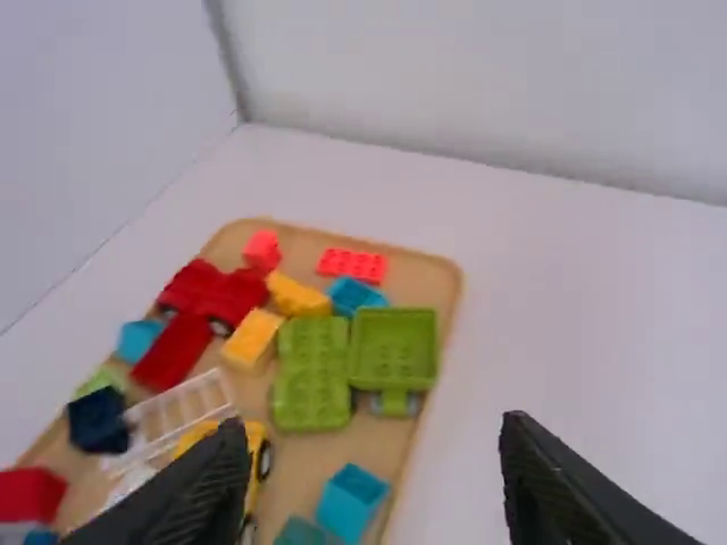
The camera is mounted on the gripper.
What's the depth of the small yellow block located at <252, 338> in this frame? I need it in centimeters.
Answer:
36 cm
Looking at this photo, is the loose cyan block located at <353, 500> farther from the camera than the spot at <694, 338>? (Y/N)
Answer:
N
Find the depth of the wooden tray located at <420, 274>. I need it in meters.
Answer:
0.43 m
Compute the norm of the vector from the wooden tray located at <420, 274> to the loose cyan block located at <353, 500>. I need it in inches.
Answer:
9 in
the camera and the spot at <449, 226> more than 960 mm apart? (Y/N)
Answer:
N
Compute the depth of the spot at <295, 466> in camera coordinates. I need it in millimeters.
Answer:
314 mm
